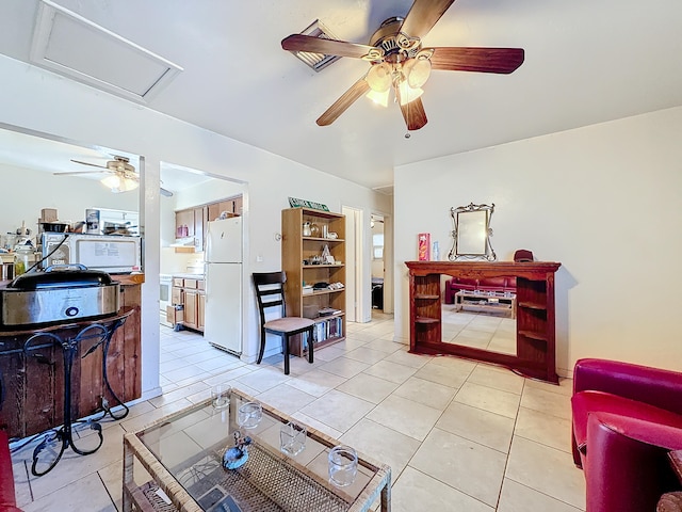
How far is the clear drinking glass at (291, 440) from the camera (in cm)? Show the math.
Opposite edges: (292, 421), (292, 456)
True size ≈ 16.5 cm
Size in pixels = 456 - 421 = 35 px
Focal length ≈ 270 px
Distance = focal length × true size / size in pixels = 270 × 16.5 / 35 = 127.3 cm
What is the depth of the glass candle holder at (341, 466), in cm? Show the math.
Opposite edges: (342, 445), (342, 487)
True size ≈ 16.6 cm
Size in pixels = 487 - 445 = 42 px
Distance = focal length × true size / size in pixels = 270 × 16.6 / 42 = 106.7 cm
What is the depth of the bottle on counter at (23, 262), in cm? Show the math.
Opposite edges: (21, 245), (22, 274)
True size ≈ 21.8 cm
Size in pixels = √((22 - 21)² + (274 - 245)²) = 29 px
Distance = focal length × true size / size in pixels = 270 × 21.8 / 29 = 203.0 cm
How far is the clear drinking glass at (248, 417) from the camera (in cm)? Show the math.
Opposite edges: (250, 401), (250, 429)
True size ≈ 14.9 cm
Size in pixels = 429 - 401 = 28 px
Distance = focal length × true size / size in pixels = 270 × 14.9 / 28 = 143.7 cm
